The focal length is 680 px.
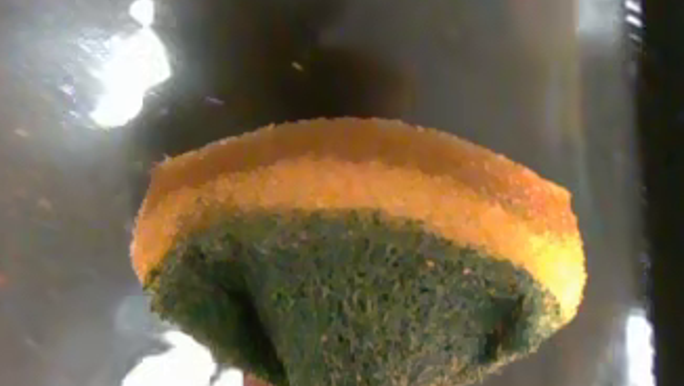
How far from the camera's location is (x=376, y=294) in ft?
0.255

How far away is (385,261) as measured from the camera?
76 mm

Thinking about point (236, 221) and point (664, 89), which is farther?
point (664, 89)

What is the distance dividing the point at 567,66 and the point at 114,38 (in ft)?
0.304

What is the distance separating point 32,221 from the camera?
0.457 feet

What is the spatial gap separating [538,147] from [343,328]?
86 millimetres

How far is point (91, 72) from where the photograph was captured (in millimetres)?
132

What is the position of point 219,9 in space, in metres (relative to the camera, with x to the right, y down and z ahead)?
(-0.024, -0.036, 0.131)

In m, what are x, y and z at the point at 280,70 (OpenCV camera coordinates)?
(-0.012, -0.025, 0.136)

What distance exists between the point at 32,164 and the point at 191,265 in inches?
2.77

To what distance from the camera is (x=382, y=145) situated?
7.9 centimetres

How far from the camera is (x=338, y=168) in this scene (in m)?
0.076

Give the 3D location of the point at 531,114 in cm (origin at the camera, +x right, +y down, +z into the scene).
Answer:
(4.1, -1.7, 14.6)

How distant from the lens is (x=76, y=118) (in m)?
0.134

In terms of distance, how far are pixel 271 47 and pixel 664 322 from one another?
0.109 metres

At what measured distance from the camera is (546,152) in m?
0.149

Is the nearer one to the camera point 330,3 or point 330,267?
point 330,267

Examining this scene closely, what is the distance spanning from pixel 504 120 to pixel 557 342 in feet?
0.187

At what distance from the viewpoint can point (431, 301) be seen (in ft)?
0.258
